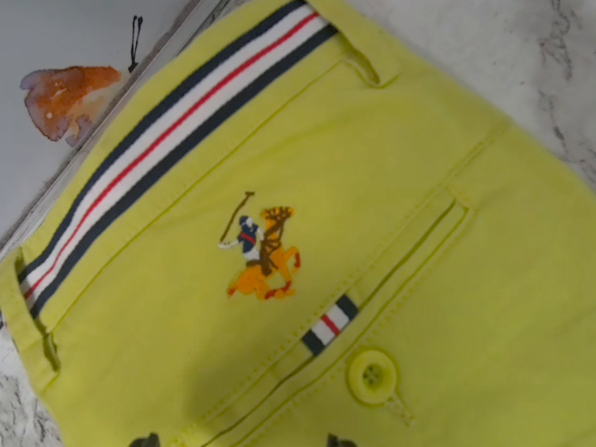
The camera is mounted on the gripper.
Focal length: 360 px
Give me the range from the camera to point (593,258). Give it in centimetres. 15.1 centimetres
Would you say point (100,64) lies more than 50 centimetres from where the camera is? No
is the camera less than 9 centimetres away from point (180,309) No
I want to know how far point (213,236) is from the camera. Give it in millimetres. 145 millimetres
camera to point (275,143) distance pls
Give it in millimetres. 156 millimetres
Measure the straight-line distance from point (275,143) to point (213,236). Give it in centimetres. 4.6 centimetres
